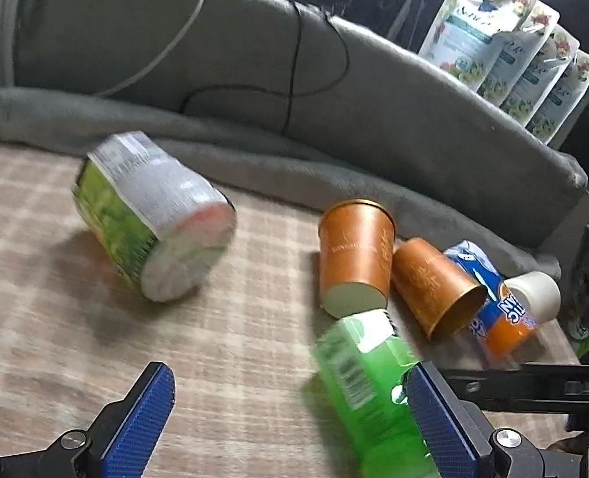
Prompt: is pixel (491, 68) nearer to camera compared to pixel (201, 244)
Write 1 for yes and 0 for no.
Response: 0

Prompt: If you measured straight from pixel (201, 244) to pixel (192, 152) with a ruler, what would you get in inches?
Response: Around 6.4 inches

Prompt: distance from camera to pixel (410, 450) in inches?
Response: Around 5.9 inches

Prompt: What's the length of the vector from pixel (491, 68) to pixel (410, 450) in inches?
Response: Around 21.4 inches

Prompt: Compute the depth of pixel (581, 126) in camera coordinates. Use inches.
Response: Around 45.3 inches

Prompt: Which one is more in the foreground, pixel (514, 136) or pixel (207, 415)?
Response: Pixel (207, 415)

Prompt: distance from camera to pixel (192, 152) in inches?
Response: Around 13.5 inches

